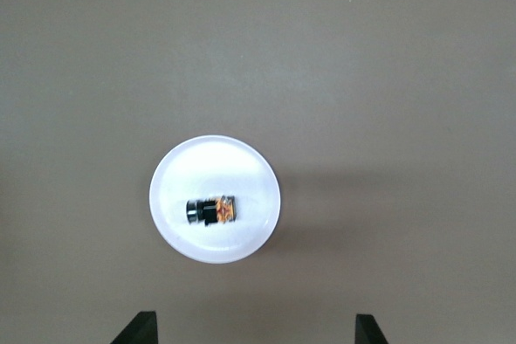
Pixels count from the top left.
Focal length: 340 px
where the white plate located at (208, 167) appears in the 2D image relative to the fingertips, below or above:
above
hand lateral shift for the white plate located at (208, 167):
9.1 centimetres to the left
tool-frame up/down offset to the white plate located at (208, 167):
6.8 centimetres up
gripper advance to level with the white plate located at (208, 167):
33.0 centimetres
